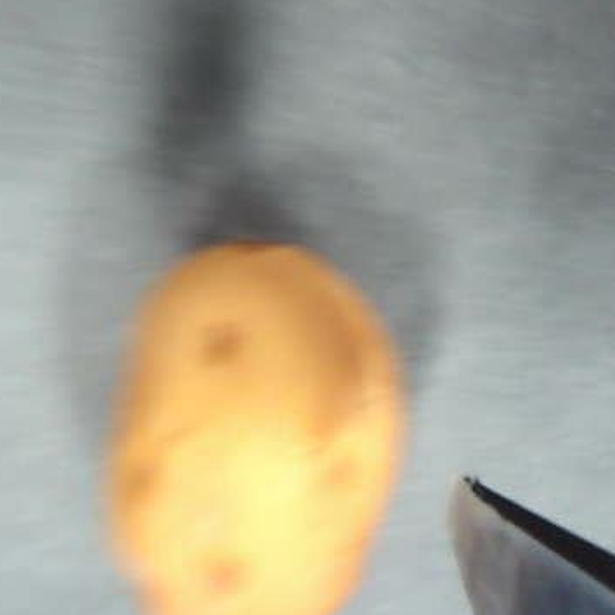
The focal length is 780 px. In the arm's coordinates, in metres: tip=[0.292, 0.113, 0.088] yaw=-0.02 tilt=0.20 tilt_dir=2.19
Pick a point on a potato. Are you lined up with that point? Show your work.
Potato: at (257, 442)
Where the gripper would land: (210, 442)
Gap right in the image ≈ 0.010 m
Gap up in the image ≈ 0.000 m
Image right, in the arm's axes = (cos(yaw), sin(yaw)) = (cos(-0.02), sin(-0.02)) = (1.000, -0.020)
Image up, in the arm's axes = (-sin(yaw), cos(yaw)) = (0.020, 1.000)
Move = gap right * image right + gap up * image up = 0.010 * (1.000, -0.020) + 0.000 * (0.020, 1.000) = (0.010, 0.000) m
Target = tip + move = (0.292, 0.113) + (0.010, 0.000) = (0.302, 0.113) m
Length of the move = sqrt(0.010^2 + 0.000^2) = 0.010 m
Lined up (within 0.02 m)? 0.010 < 0.02, so yes
